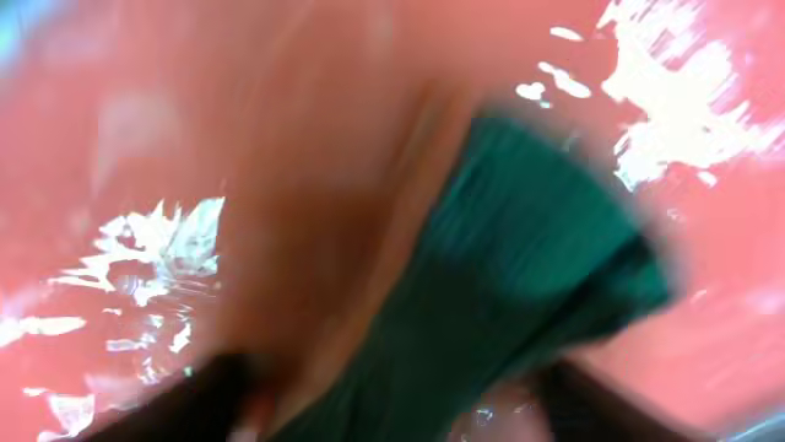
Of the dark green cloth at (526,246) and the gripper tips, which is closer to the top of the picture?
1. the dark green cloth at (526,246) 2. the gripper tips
1.
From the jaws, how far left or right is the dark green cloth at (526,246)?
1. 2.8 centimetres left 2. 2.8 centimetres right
2.
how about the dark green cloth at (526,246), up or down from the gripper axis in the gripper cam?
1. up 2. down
1.
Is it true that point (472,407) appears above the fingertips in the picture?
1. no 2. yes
1.
